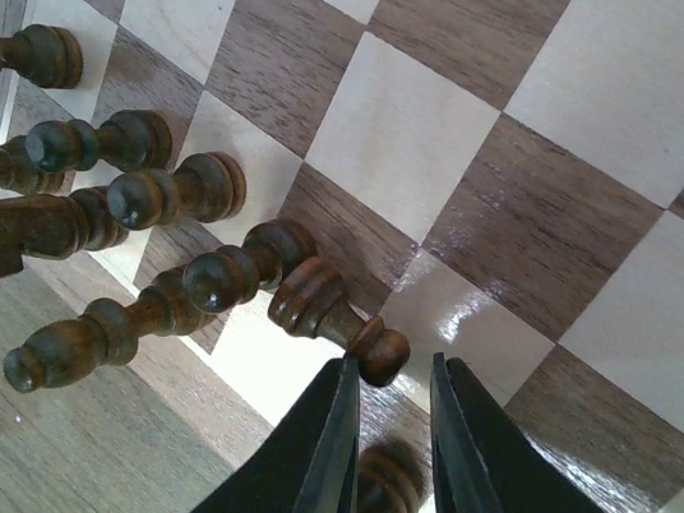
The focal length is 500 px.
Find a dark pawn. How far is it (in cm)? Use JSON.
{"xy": [44, 52], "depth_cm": 12.1}
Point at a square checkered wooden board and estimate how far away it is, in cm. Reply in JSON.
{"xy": [534, 148], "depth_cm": 8.5}
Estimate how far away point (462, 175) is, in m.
0.092
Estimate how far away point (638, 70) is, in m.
0.077
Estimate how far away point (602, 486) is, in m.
0.091
